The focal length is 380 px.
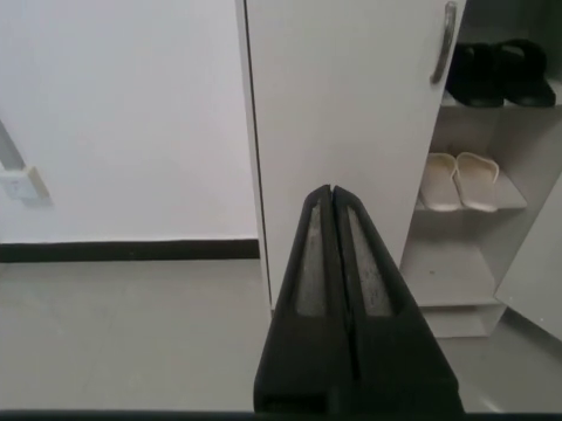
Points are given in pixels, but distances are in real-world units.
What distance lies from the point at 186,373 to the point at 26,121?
2.144 feet

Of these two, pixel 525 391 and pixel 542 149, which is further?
pixel 525 391

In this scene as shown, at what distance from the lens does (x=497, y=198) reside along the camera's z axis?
2.390 ft

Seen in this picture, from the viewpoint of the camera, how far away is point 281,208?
0.614 m

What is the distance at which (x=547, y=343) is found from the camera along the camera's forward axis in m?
0.881

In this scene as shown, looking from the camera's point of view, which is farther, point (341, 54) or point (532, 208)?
point (532, 208)

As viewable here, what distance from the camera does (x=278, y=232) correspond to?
647 mm

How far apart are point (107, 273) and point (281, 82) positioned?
84.9 centimetres

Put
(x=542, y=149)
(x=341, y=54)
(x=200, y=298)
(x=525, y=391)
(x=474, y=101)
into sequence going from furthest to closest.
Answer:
1. (x=200, y=298)
2. (x=525, y=391)
3. (x=542, y=149)
4. (x=474, y=101)
5. (x=341, y=54)

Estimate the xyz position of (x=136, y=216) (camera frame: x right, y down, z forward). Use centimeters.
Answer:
(-37.7, 1.7, 102.4)

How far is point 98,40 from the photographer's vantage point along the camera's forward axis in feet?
2.440

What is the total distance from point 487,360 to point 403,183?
1.817ft

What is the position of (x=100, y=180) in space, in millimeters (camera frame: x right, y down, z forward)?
(-436, -72, 951)

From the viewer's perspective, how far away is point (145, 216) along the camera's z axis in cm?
102.3

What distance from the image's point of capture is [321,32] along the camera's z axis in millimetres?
443

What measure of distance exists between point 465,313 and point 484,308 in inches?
1.99

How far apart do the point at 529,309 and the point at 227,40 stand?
80.3cm

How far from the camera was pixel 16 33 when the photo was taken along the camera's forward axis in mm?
741

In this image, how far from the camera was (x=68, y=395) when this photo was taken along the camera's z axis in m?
0.850

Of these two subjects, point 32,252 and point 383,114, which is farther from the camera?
point 32,252

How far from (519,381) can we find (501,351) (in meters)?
0.072

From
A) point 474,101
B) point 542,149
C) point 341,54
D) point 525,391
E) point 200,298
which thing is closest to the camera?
point 341,54

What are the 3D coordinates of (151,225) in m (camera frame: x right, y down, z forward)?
(-0.344, 0.039, 1.041)
